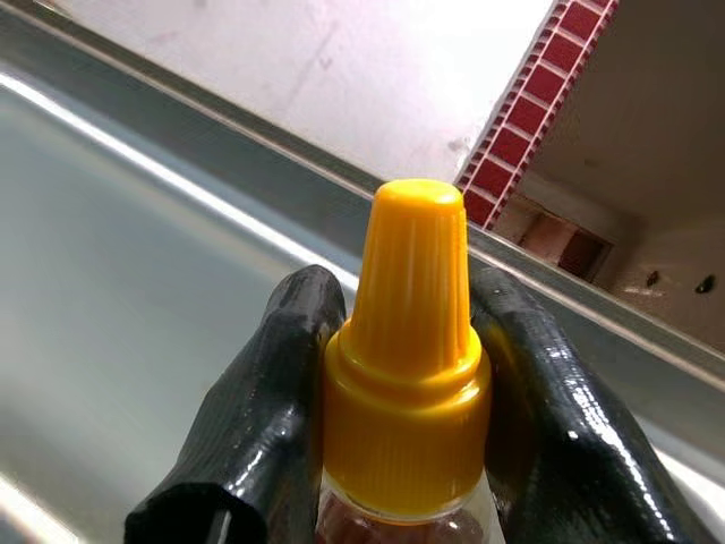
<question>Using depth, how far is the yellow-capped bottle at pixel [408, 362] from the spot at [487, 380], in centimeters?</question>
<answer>1.4 centimeters</answer>
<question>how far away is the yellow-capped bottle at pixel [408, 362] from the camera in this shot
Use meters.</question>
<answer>0.065 meters</answer>
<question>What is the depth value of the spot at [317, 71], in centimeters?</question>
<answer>72.5 centimeters</answer>
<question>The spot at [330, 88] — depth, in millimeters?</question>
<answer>725 millimeters</answer>
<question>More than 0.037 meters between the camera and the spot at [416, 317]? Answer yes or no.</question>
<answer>Yes</answer>
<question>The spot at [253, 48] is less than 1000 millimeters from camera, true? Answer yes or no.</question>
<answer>Yes</answer>
